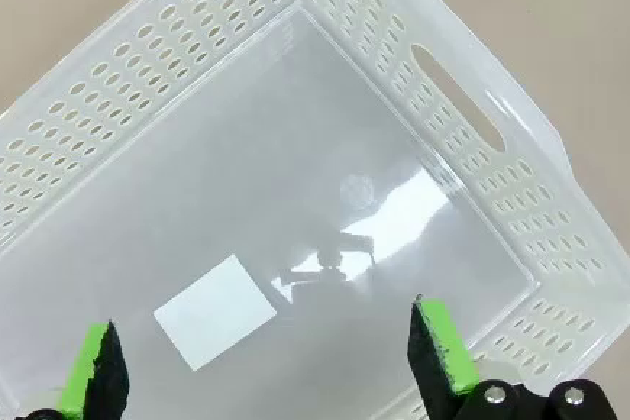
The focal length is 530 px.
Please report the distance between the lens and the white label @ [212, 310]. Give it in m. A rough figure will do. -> Looks like 0.24 meters.
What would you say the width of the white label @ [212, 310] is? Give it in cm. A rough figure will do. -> My estimate is 4 centimeters.
